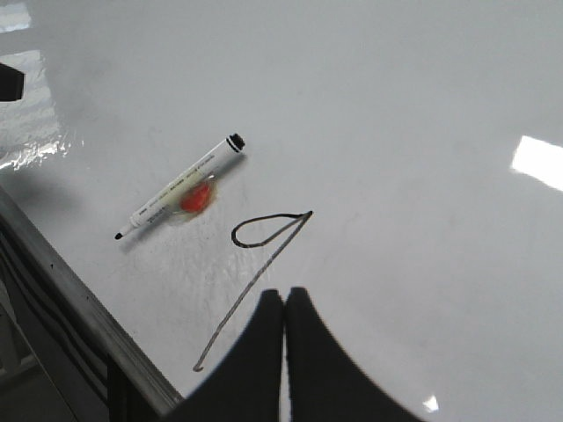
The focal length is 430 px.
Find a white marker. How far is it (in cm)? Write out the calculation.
Position in the image: (230, 149)
Endpoints: (115, 238), (241, 139)
Span in the image = √((241 − 115)² + (238 − 139)²) = 160 px
True span ≈ 14.1 cm
Distance = focal length × true span / span in the image = 430 × 14.1 / 160 = 37.9 cm
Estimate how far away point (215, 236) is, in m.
0.354
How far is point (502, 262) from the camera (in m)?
0.258
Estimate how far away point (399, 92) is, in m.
0.328
